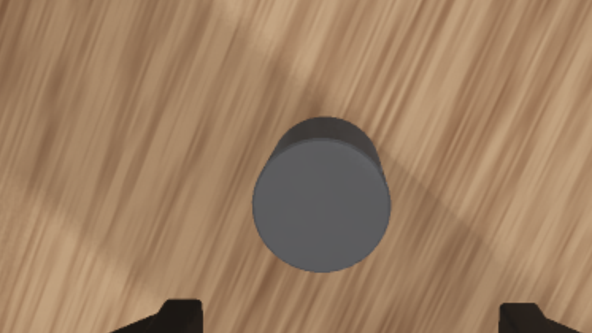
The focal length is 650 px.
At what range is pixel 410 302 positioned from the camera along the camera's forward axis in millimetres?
251

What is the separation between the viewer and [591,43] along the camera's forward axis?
226 mm

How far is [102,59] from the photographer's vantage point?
0.786 ft

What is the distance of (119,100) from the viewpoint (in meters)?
0.242

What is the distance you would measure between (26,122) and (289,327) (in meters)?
0.126

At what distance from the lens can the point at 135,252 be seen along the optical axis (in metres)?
0.254

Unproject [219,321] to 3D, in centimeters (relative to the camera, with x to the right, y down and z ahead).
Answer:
(-2.9, 6.0, 25.7)

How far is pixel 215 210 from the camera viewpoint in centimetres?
24.8

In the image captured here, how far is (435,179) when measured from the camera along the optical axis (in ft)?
0.788

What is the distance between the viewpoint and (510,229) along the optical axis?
0.242 meters

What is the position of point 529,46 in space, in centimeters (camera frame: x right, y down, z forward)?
(8.4, -4.3, 22.8)
